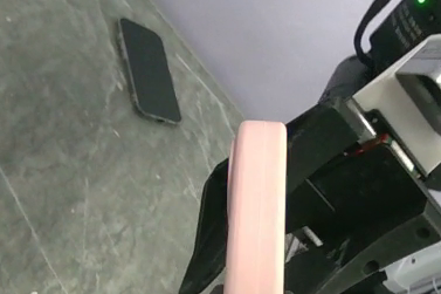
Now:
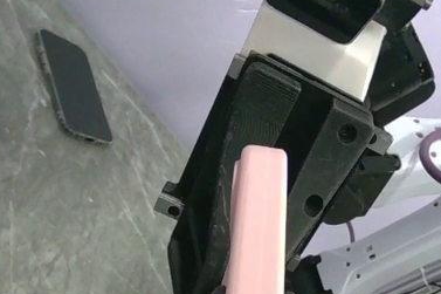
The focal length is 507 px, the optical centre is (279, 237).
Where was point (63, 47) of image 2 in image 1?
[141, 34]
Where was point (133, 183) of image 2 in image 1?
[199, 160]
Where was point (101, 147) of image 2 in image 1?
[170, 127]
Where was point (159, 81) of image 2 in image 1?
[231, 62]
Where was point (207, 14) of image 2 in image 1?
out of view
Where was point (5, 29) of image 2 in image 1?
[89, 19]
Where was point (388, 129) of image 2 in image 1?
hidden
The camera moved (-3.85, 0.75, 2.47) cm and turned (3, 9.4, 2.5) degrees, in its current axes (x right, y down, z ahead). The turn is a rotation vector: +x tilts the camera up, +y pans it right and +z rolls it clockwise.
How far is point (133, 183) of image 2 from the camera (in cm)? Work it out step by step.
Same point in image 1: (199, 160)
Lens distortion: small
With the camera's turn undone = (199, 160) rotated by (-3, -9.4, -2.5) degrees = (109, 190)
Disparity in x = 109 - 133 = -24 px
Pixels from centre = 109 - 279 = -170 px
Depth = (focal length · move right - pixels from centre · move ahead) / disparity = (507 · (-3.85) - (-170) · 2.47) / (-24) = (-1951.95 - (-419.9)) / (-24) = -1532.05 / (-24) = 63.8 cm
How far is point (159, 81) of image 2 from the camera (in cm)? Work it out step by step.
Same point in image 1: (231, 62)
Lens distortion: small
With the camera's turn undone = (231, 62) rotated by (-3, -9.4, -2.5) degrees = (139, 91)
Disparity in x = 139 - 159 = -20 px
Pixels from centre = 139 - 279 = -140 px
Depth = (focal length · move right - pixels from centre · move ahead) / disparity = (507 · (-3.85) - (-140) · 2.47) / (-20) = (-1951.95 - (-345.8)) / (-20) = -1606.15 / (-20) = 80.3 cm
